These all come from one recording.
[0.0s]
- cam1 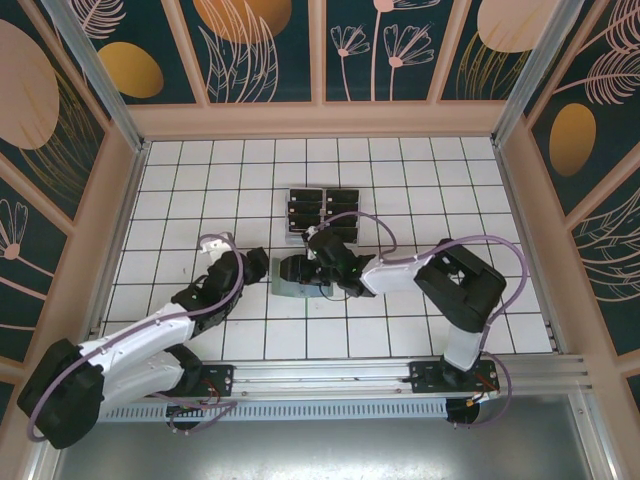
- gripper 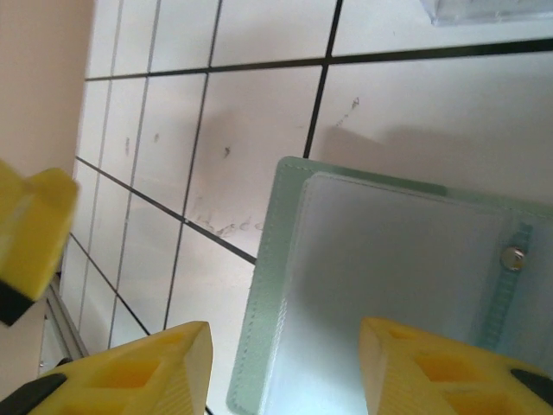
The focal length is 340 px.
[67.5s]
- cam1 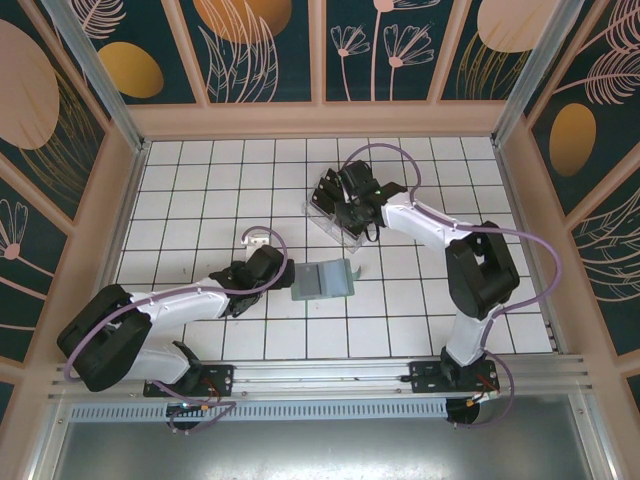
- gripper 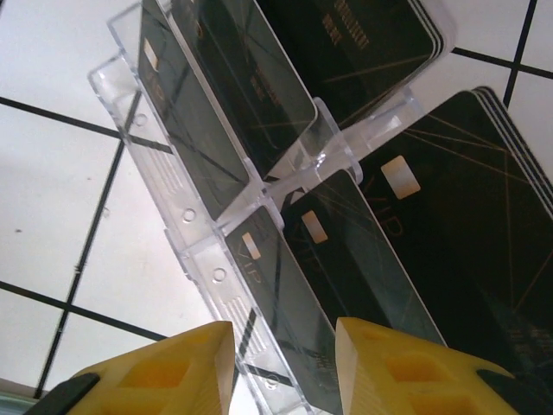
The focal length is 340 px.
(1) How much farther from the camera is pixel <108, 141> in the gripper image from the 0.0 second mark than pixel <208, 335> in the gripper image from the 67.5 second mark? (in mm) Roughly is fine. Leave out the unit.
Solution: 280
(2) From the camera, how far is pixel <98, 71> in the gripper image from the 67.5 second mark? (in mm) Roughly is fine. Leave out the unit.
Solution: 197
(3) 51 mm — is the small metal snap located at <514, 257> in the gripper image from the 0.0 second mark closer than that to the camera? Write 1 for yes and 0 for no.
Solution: 0
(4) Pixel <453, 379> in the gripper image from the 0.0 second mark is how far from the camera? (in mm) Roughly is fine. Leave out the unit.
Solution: 71
